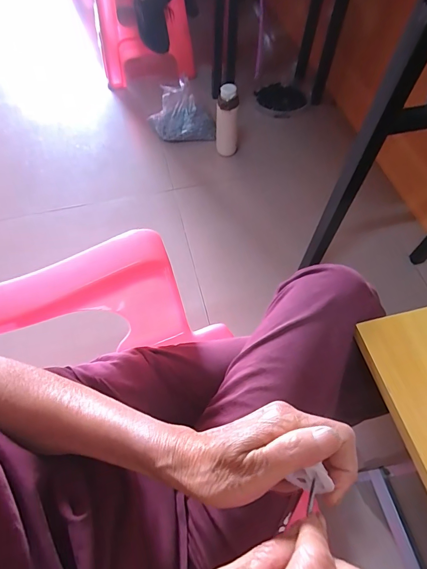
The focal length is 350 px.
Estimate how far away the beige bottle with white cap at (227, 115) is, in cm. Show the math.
Opposite edges: (228, 83), (225, 157)
Physical size: about 23.1 cm
Size in the image = sqrt((228 - 225)^2 + (157 - 83)^2) = 74 px
Depth = focal length * physical size / size in the image = 350 * 23.1 / 74 = 109.3 cm
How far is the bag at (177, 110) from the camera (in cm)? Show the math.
Opposite edges: (147, 119), (214, 119)
Physical size: about 22.2 cm
Size in the image = 214 - 147 = 67 px
Depth = focal length * physical size / size in the image = 350 * 22.2 / 67 = 116.0 cm
